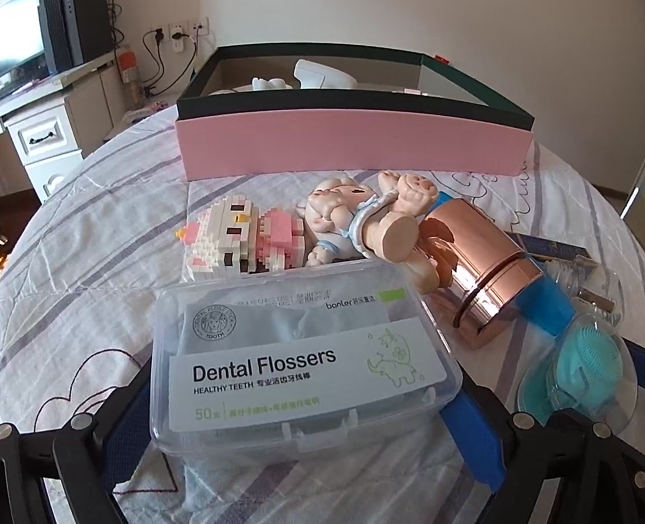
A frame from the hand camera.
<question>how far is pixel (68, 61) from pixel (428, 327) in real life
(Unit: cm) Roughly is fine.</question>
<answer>roughly 130 centimetres</answer>
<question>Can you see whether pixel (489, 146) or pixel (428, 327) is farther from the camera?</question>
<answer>Pixel (489, 146), I'd say.</answer>
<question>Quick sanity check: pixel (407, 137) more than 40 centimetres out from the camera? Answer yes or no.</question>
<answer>no</answer>
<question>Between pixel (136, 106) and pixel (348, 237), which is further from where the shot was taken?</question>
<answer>My answer is pixel (136, 106).</answer>
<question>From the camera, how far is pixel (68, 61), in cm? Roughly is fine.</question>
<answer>Close to 67 centimetres.</answer>
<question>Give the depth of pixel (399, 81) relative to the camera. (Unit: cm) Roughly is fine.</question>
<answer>Close to 39 centimetres.</answer>
